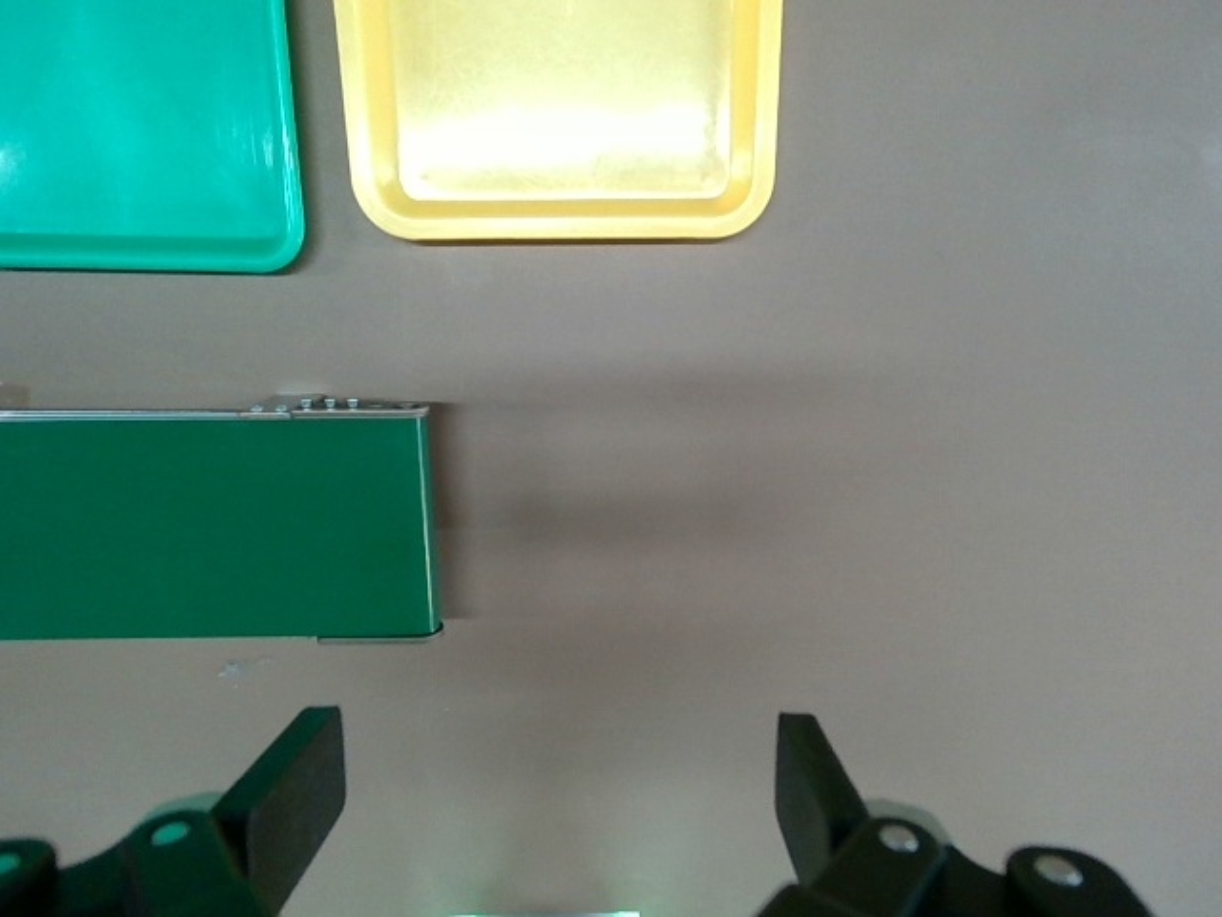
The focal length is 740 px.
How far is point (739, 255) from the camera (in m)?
0.50
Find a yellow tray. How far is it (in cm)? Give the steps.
Pixel: (510, 119)
Edge pixels: (346, 120), (776, 120)
Size in pixels = 776 - 346 = 430 px
Actual size ~ 26.4 cm
Depth = focal length * actual size / size in pixels = 740 * 26.4 / 430 = 45.4 cm
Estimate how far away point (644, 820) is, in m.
0.63
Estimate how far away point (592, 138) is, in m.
0.48
